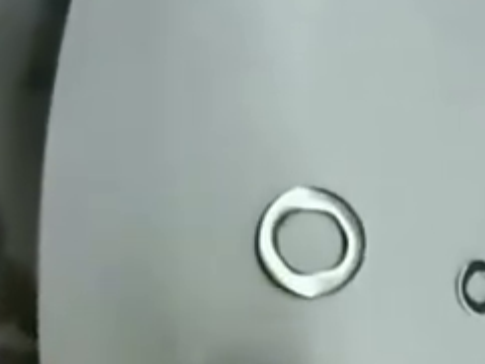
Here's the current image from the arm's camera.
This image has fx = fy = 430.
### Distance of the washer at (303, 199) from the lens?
13.9 centimetres or so.

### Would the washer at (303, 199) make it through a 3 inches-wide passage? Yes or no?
yes

